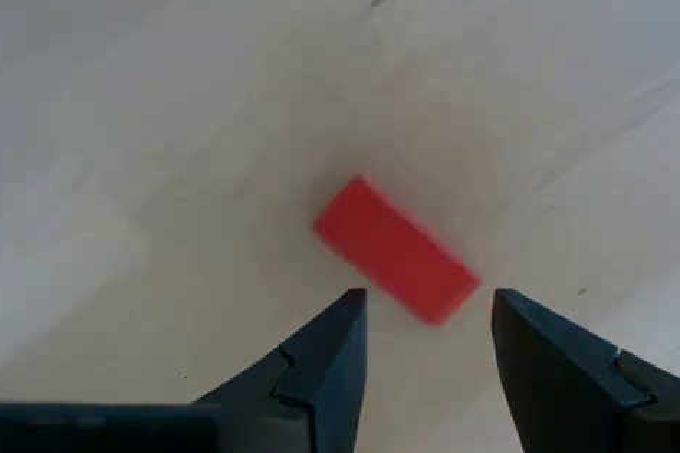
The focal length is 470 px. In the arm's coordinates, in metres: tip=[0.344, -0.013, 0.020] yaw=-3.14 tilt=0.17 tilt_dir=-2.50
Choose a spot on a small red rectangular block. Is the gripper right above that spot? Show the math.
Small red rectangular block: at (394, 252)
Going straight down, the gripper lands at: (401, 278)
Offset right in the picture ~ -0.002 m
Offset up in the picture ~ 0.008 m
Picture right, in the arm's axes = (cos(yaw), sin(yaw)) = (cos(-3.14), sin(-3.14)) = (-1.000, -0.002)
Picture up, in the arm's axes = (-sin(yaw), cos(yaw)) = (0.002, -1.000)
Move = offset right * picture right + offset up * picture up = -0.002 * (-1.000, -0.002) + 0.008 * (0.002, -1.000) = (0.002, -0.008) m
Target = tip + move = (0.344, -0.013) + (0.002, -0.008) = (0.346, -0.021) m
Length of the move = sqrt(0.002**2 + (-0.008)**2) = 0.008 m
Lined up (within 0.02 m)? 0.008 < 0.02, so yes
